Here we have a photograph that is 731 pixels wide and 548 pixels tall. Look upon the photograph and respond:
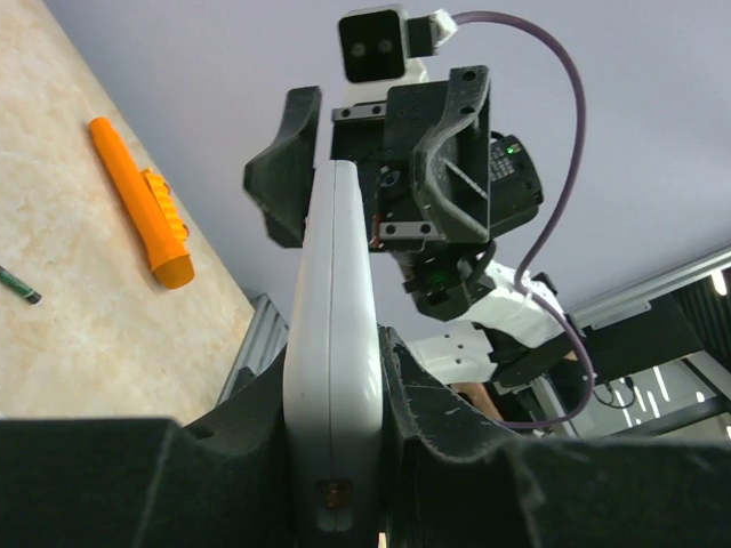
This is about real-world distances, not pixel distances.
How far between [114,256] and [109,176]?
12.5cm

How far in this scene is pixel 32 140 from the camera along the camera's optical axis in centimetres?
50.7

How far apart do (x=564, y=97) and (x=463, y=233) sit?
2.014 ft

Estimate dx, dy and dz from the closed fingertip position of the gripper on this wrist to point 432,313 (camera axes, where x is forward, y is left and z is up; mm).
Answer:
(266, -61, -13)

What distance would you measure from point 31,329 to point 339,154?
1.007 feet

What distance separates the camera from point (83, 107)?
24.52 inches

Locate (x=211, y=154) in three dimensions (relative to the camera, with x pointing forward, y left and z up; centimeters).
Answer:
(78.7, 24.9, 19.3)

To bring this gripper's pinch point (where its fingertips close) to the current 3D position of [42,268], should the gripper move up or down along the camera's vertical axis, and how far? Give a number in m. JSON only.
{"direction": "up", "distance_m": 0.024}

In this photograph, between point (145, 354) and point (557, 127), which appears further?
point (557, 127)

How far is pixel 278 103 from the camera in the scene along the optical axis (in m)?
0.756

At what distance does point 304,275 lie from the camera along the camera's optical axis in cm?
10.9

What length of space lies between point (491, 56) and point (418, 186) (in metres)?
0.622

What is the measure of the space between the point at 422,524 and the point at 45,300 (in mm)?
468

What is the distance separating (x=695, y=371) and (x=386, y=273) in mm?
4754

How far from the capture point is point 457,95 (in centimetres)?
26.9

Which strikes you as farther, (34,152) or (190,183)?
(190,183)

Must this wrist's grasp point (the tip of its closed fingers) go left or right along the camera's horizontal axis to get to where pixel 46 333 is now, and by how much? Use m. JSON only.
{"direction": "left", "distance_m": 0.274}

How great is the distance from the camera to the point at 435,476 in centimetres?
6.1

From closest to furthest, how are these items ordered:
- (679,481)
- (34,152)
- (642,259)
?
(679,481) < (34,152) < (642,259)

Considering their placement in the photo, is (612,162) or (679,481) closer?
(679,481)

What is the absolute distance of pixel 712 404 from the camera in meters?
4.346

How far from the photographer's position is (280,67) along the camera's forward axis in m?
0.735

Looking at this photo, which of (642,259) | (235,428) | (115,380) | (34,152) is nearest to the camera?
(235,428)

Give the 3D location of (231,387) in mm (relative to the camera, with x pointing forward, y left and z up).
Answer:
(653, 180, -152)

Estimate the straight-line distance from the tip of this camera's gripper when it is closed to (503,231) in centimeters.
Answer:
25.9

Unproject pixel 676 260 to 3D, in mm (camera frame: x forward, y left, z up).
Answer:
(871, -540, 23)

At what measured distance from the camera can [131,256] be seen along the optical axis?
582 mm
